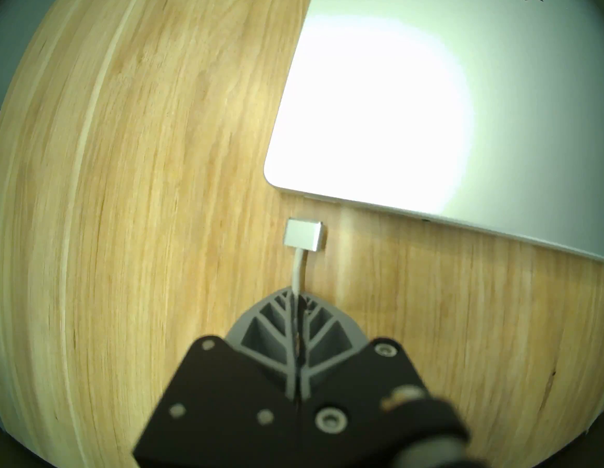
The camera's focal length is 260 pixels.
Please tell me the depth of the spot at pixel (349, 297) as seen from the camera. Round it.
Answer:
12 cm.
I need to know if the spot at pixel (191, 88) is closer than 7 cm to the camera. (Y/N)
Answer:
N.
quick q: the spot at pixel (51, 219) under 30 cm from the cam? (Y/N)
Answer:
Y.
How far off is the spot at pixel (352, 169) from whoever took this picture? Round it.
Answer:
10 cm.
Tell me the distance between the camera and the spot at pixel (308, 0). Round it.
Answer:
13 cm.
Tell me the distance between the spot at pixel (191, 88) and the spot at pixel (203, 269). Round it.
Answer:
11 cm.
How far off is the spot at pixel (203, 269) from whoever took this picture? Round it.
Answer:
13 cm.
